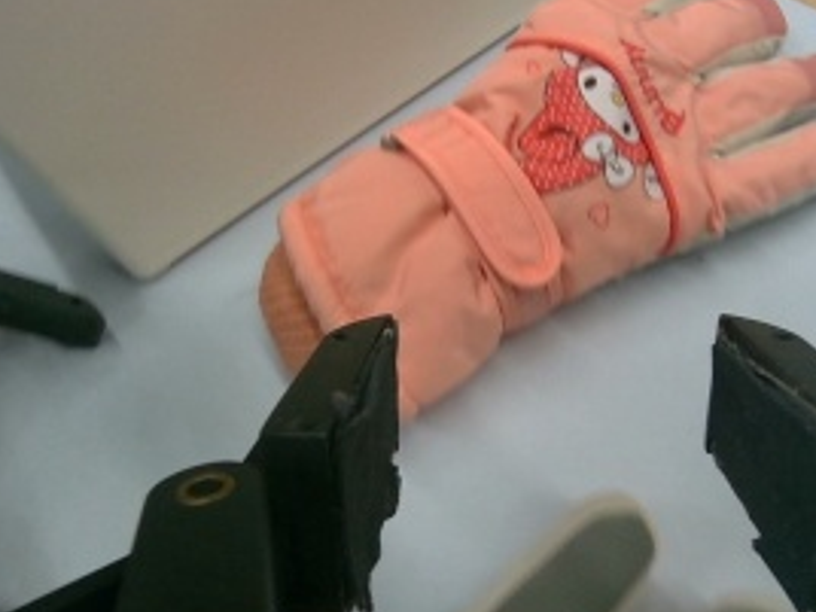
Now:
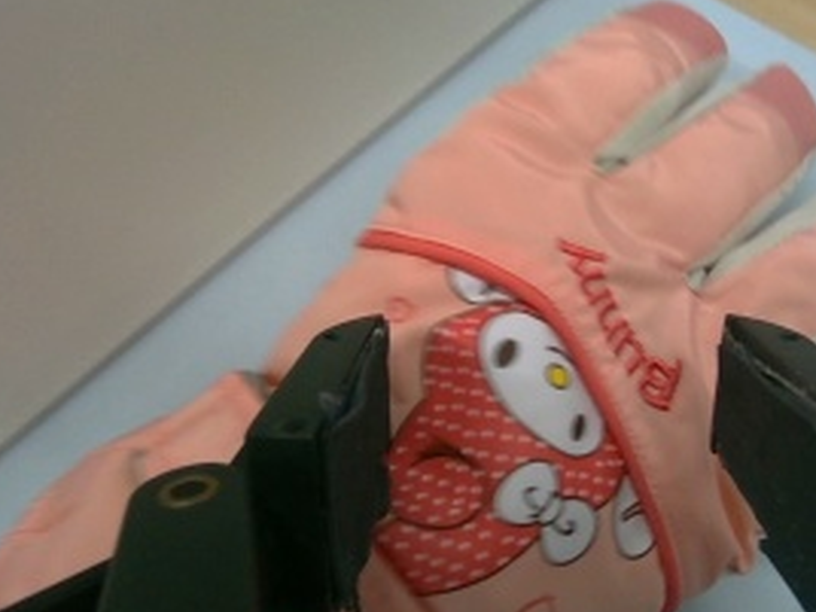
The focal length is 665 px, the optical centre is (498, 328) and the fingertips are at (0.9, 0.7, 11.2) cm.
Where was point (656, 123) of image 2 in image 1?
out of view
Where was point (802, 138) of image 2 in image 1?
[769, 23]
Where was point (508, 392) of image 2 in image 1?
[591, 100]
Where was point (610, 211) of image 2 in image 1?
[648, 34]
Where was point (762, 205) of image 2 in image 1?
[739, 49]
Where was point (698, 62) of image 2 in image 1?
out of view
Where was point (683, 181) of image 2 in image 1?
[690, 26]
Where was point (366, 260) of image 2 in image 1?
[513, 52]
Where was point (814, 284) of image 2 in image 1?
[766, 88]
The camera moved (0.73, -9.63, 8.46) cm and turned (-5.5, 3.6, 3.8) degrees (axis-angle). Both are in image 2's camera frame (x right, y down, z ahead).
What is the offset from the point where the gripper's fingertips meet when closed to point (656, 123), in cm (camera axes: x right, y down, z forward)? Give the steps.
In image 1: out of view, so can't triangulate
Estimated depth ≈ 13.6 cm
Right of the camera = (x − centre x) × depth / focal length = (656 − 498) × 13.6 / 665 = 3.2 cm
Down from the camera = (y − centre y) × depth / focal length = (123 − 328) × 13.6 / 665 = -4.2 cm
From the fingertips = (right, down, depth) − fingertips = (3.2, -4.2, 13.6) − (0.9, 0.7, 11.2) = (2.3, -4.9, 2.4) cm
Would the fingertips close on that exact spot? no
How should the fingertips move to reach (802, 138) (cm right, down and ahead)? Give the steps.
In image 1: (769, 23)
Lens distortion: small
Without the rotation = (769, 23) rotated by (5.5, -3.6, -3.8) degrees = (711, -67)
Disparity in y = -67 − 138 = -205 px
Pixels from centre = -67 − 328 = -395 px
Depth = (focal length × move down − pixels from centre × move ahead) / disparity = (665 × (-9.63) − (-395) × 8.46) / (-205) = (-6403.95 − (-3341.7)) / (-205) = -3062.25 / (-205) = 14.9 cm
Right of the camera = (x − centre x) × depth / focal length = (802 − 498) × 14.9 / 665 = 6.8 cm
Down from the camera = (y − centre y) × depth / focal length = (138 − 328) × 14.9 / 665 = -4.3 cm
From the fingertips = (right, down, depth) − fingertips = (6.8, -4.3, 14.9) − (0.9, 0.7, 11.2) = (5.9, -5.0, 3.7) cm
Would the fingertips close on that exact spot? no
